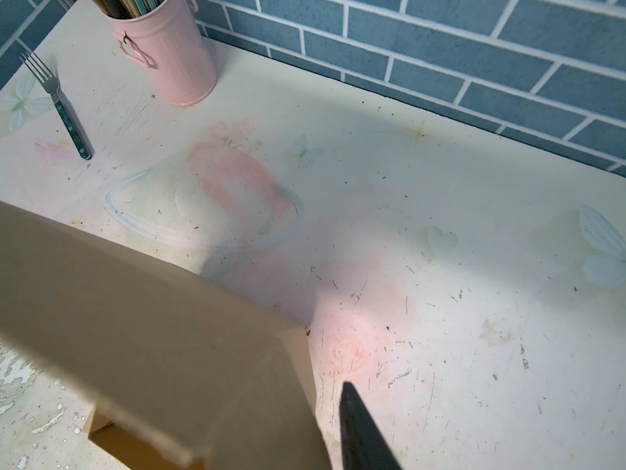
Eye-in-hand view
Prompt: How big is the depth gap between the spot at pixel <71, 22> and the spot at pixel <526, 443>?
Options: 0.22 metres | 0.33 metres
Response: 0.22 metres

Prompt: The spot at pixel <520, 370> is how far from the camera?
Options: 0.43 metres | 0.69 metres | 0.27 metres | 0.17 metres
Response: 0.27 metres

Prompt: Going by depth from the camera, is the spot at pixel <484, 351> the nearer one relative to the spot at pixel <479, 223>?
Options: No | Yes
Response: Yes

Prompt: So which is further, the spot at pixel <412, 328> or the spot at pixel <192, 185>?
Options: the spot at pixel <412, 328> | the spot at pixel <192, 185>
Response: the spot at pixel <192, 185>

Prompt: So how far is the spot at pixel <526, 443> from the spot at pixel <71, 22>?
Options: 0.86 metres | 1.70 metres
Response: 0.86 metres

